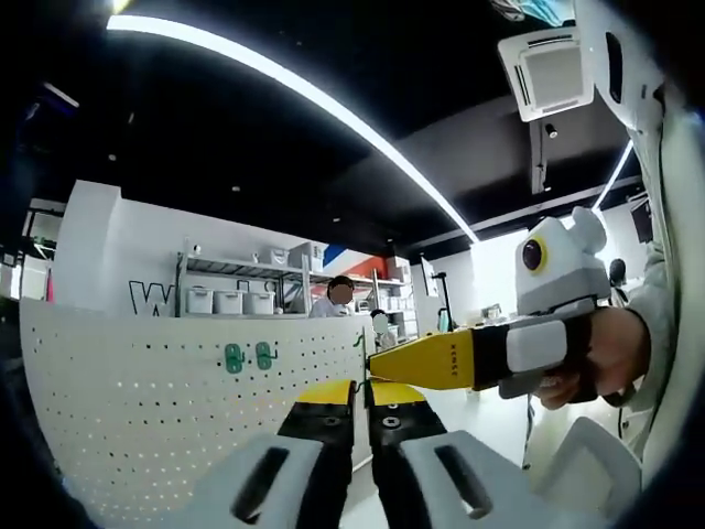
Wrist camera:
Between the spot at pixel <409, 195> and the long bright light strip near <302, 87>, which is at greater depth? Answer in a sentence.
Of the spot at pixel <409, 195> and the long bright light strip near <302, 87>, the one sitting further away is the spot at pixel <409, 195>.
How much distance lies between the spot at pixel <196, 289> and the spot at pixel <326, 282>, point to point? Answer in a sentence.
Measured point to point, the spot at pixel <196, 289> and the spot at pixel <326, 282> are 2.05m apart.
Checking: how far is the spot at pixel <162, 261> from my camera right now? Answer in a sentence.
The depth at the spot at pixel <162, 261> is 1.94m.
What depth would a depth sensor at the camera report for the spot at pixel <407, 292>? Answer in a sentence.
Measured from the camera, the spot at pixel <407, 292> is 4.99m away.
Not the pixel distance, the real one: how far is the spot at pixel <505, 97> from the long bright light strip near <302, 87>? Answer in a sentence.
The distance of the spot at pixel <505, 97> from the long bright light strip near <302, 87> is about 2.11m.
